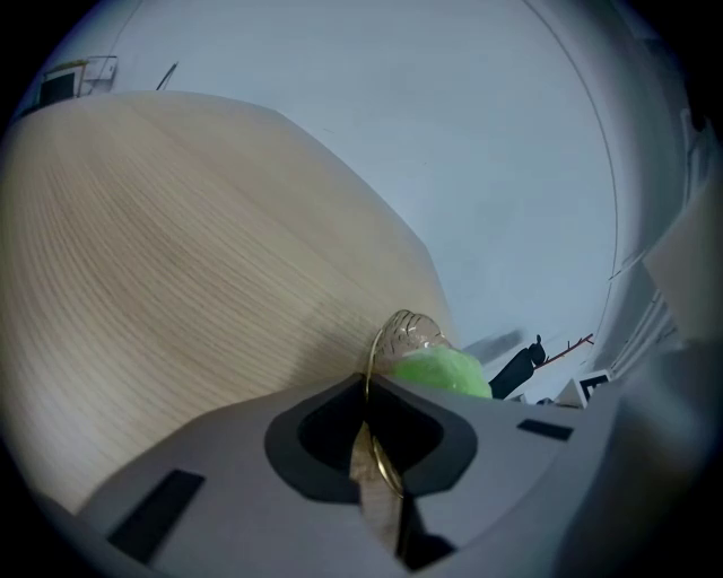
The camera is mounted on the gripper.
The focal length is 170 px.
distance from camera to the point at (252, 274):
0.127 m
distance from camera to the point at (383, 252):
0.357 m
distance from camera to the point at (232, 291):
0.107 m
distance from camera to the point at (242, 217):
0.145 m
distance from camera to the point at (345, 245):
0.259 m
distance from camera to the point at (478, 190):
0.638 m
